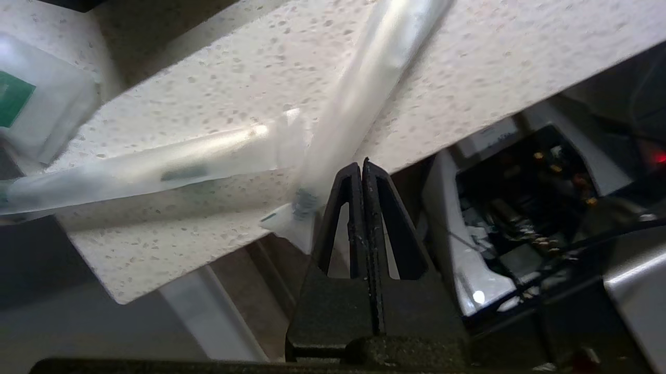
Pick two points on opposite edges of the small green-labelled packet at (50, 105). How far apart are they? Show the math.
True span ~ 6.9 cm
Endpoints: (50, 54), (50, 162)
Apparent span = 162 - 54 = 108 px
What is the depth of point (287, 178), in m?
0.219
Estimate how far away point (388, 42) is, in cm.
19.7
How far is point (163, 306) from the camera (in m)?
0.520
